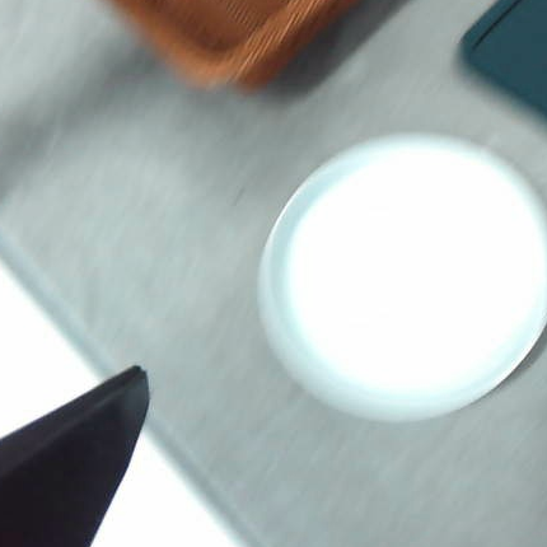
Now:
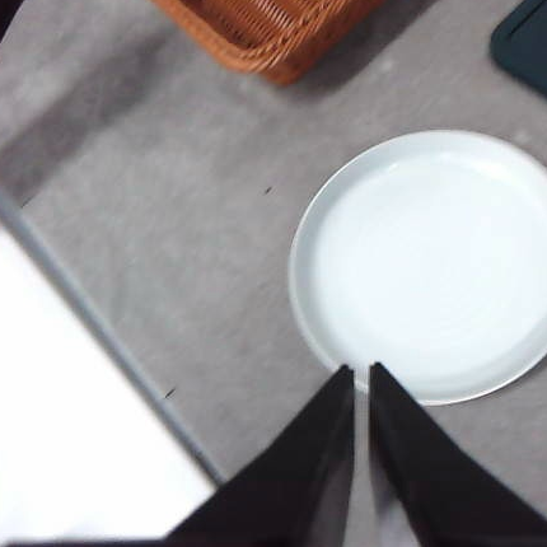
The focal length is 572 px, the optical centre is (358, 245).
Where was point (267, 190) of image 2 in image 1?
[237, 196]
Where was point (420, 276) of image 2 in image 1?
[394, 285]
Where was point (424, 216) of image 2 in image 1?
[397, 224]
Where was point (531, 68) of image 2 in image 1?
[503, 70]
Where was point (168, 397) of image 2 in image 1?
hidden
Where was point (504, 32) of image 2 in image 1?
[476, 33]
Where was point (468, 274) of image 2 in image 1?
[442, 282]
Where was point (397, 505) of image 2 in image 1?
on the gripper
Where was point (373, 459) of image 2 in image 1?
on the gripper
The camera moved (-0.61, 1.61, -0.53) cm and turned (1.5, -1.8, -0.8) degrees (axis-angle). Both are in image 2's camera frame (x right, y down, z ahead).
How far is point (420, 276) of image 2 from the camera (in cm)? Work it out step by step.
Match in image 1: (394, 285)
Lens distortion: small
Corrected for the turn = (394, 285) rotated by (-1.5, 1.8, 0.8) degrees = (412, 301)
Parallax in y = 301 − 276 = 25 px
Pixels from centre = 301 − 245 = 56 px
Depth = (focal length × move down − pixels from centre × move ahead) / parallax = (572 × 1.61 − 56 × (-0.53)) / 25 = (920.92 − (-29.68)) / 25 = 950.6 / 25 = 38.0 cm
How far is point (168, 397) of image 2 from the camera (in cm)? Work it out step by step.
Match in image 1: hidden, so can't triangulate
Depth ≈ 38.8 cm
